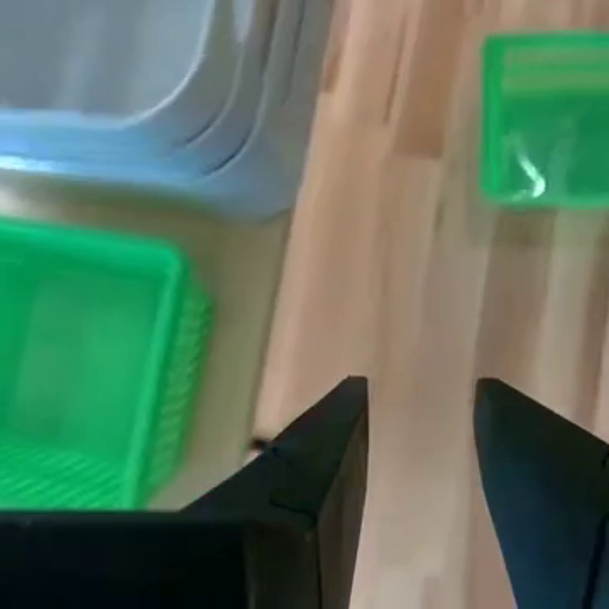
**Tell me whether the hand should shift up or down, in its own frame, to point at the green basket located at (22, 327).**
The gripper should go down.

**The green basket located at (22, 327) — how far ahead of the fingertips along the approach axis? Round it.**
The green basket located at (22, 327): 16 centimeters.

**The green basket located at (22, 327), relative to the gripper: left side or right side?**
Left, judging by the image.

